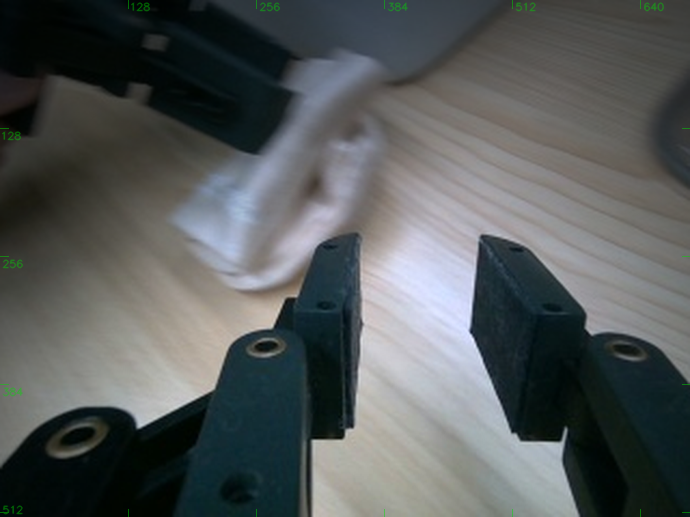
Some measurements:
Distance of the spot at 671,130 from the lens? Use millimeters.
roughly 173 millimetres

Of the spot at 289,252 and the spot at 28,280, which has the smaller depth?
the spot at 289,252

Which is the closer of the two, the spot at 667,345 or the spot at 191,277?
the spot at 667,345

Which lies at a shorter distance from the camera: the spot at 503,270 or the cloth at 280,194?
the spot at 503,270

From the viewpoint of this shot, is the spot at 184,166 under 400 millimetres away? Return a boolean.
true

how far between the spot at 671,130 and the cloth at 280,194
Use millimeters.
roughly 153 millimetres

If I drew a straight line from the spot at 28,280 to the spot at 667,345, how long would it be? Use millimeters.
roughly 224 millimetres

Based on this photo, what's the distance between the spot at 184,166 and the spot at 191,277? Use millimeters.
roughly 61 millimetres

